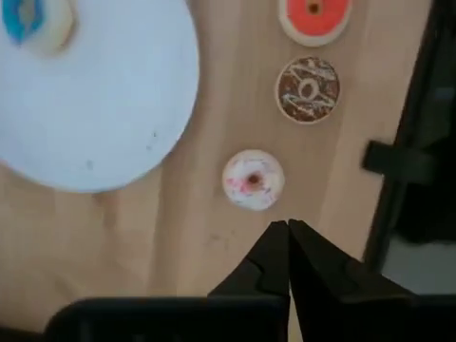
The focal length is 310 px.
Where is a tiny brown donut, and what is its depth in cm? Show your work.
Location: (308, 90)
Opposite edges: (297, 120), (318, 58)
Size in the image = √((318 - 297)² + (120 - 58)²) = 65 px
Real size ≈ 4.9 cm
Distance from the camera = focal length · real size / size in the image = 310 · 4.9 / 65 = 23.4 cm
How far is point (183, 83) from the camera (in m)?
0.226
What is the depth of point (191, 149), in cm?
26.1
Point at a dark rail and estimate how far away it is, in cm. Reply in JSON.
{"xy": [410, 133], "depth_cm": 24.8}
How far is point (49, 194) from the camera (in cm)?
27.8
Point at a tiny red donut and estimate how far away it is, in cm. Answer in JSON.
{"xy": [315, 15], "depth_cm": 21.4}
